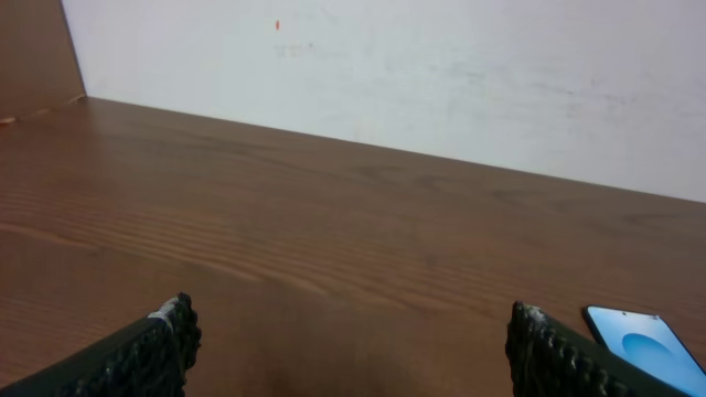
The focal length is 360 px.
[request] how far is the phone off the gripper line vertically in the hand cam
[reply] Just 6.9 inches down.
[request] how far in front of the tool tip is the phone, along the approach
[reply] That'd be 6.3 inches.
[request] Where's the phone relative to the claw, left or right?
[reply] Pretty sure it's right.
